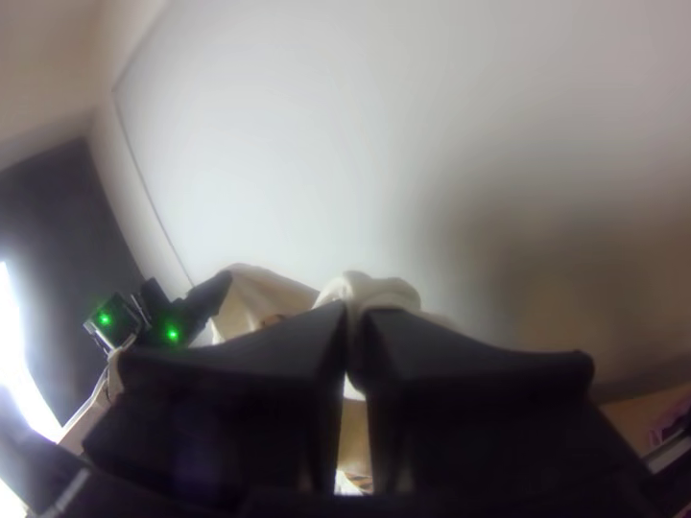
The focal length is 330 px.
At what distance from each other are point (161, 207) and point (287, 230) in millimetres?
616

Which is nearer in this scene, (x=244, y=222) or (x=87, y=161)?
(x=244, y=222)

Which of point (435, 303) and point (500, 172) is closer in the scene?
point (500, 172)

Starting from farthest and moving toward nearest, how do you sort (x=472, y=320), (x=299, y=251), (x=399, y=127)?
1. (x=299, y=251)
2. (x=472, y=320)
3. (x=399, y=127)

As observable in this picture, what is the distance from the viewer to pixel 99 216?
1364 mm

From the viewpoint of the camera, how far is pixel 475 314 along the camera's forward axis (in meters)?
0.64

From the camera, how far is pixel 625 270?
435 millimetres

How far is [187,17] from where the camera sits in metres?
0.62

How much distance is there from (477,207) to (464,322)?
26.3 cm

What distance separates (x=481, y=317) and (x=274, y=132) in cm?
58.9

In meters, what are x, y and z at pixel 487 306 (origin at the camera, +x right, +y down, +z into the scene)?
(0.282, 0.101, 0.617)

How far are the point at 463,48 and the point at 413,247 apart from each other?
1.251 feet

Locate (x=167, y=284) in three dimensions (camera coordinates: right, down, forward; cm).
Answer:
(-82.1, 13.7, 136.8)

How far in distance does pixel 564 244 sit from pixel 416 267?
0.968ft

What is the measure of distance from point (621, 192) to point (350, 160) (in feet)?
1.64

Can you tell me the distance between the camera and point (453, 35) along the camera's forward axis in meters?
0.41

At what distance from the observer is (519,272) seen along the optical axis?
549 mm

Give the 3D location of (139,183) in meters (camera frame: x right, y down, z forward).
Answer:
(-0.813, -0.270, 1.088)

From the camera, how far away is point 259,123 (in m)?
0.67

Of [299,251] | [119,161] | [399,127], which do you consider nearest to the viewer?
[399,127]

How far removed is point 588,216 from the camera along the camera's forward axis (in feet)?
1.43

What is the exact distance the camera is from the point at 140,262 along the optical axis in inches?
57.26

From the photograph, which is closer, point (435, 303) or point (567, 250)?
point (567, 250)
